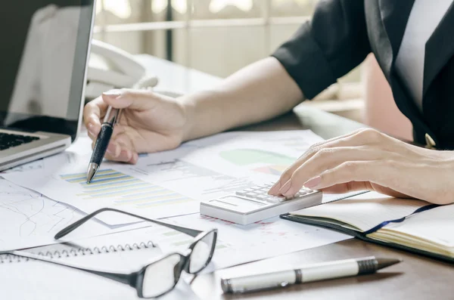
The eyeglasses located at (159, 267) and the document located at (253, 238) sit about 14 cm from each other.
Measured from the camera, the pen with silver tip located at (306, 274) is 69 cm away.
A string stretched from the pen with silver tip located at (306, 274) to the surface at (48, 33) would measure 56 cm.
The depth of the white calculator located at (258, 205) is 83 cm.
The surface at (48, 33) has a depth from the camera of 111 cm.
